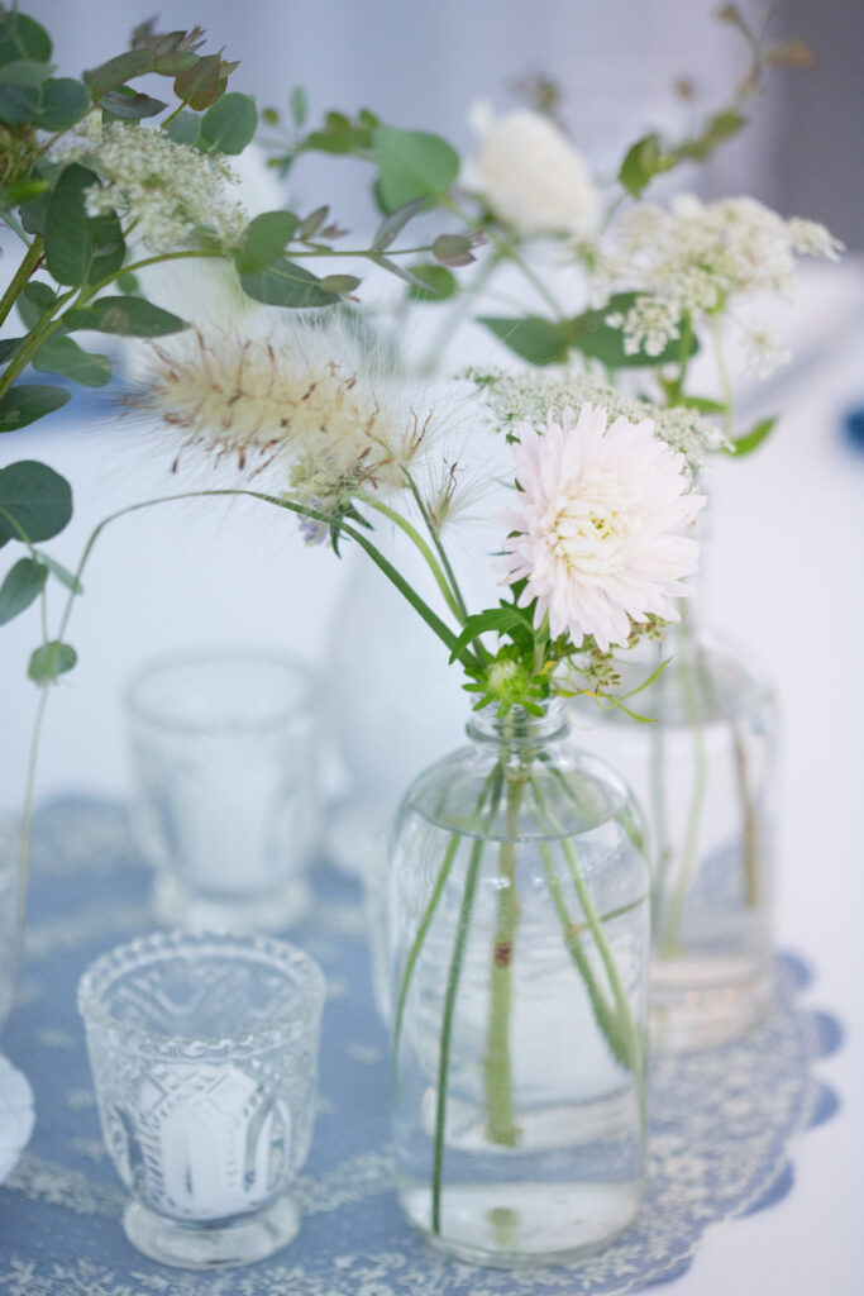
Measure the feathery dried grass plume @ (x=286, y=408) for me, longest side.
7.3 cm.

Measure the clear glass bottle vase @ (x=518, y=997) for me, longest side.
15.4 cm.

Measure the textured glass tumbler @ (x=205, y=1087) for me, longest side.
9.2 cm.

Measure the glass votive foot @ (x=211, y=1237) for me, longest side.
4.7 cm.

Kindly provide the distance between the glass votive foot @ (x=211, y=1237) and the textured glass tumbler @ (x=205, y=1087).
4.9 cm.

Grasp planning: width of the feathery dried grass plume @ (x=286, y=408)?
4.1 cm.

